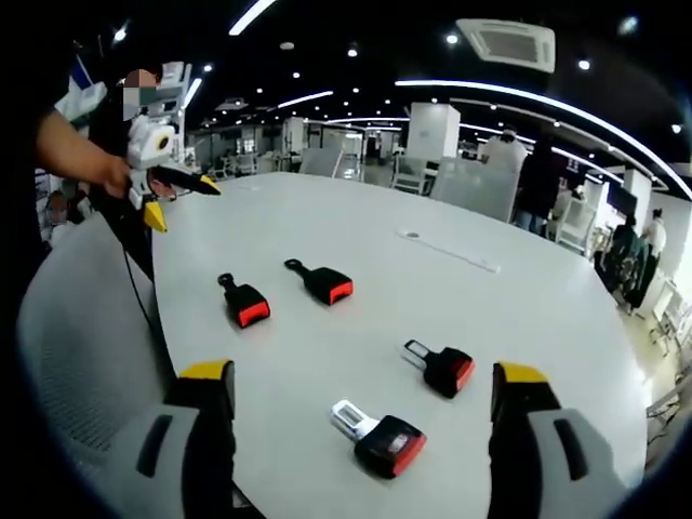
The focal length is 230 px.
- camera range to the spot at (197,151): 4.90 m
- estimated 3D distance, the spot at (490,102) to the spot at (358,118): 3.99 m
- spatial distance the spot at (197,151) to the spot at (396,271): 7.29 m
